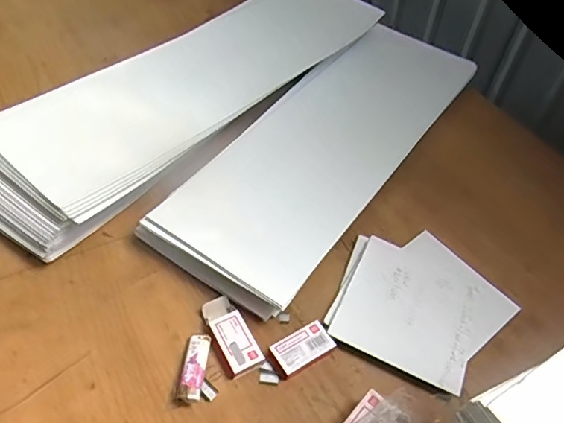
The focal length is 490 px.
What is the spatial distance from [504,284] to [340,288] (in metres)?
0.224

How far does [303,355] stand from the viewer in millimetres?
545

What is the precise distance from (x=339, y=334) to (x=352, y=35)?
0.590 metres

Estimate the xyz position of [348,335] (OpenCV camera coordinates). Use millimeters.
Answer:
(77, 145, 570)

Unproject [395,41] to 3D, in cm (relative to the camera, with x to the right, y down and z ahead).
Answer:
(21.4, -32.1, 92.1)

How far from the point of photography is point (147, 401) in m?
0.509

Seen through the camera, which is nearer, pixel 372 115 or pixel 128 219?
pixel 128 219

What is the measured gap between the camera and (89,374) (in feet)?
1.699

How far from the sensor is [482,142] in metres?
0.853

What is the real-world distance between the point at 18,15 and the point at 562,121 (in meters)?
1.155

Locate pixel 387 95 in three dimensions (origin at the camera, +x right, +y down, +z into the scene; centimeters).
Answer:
(18.4, -20.3, 85.5)

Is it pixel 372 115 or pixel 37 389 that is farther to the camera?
pixel 372 115

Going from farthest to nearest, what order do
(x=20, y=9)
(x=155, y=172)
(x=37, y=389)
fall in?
1. (x=20, y=9)
2. (x=155, y=172)
3. (x=37, y=389)

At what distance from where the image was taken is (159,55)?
0.806 m

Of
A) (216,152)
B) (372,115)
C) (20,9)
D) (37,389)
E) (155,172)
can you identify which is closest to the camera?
(37,389)

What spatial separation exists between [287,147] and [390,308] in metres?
0.303

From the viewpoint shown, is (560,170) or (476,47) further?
(476,47)

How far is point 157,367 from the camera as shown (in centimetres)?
53.1

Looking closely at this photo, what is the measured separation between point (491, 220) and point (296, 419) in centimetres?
42.6

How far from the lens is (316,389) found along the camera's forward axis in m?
0.533

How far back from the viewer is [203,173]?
2.260 feet

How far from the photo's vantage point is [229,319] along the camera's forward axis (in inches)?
22.21

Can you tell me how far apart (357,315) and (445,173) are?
1.057ft
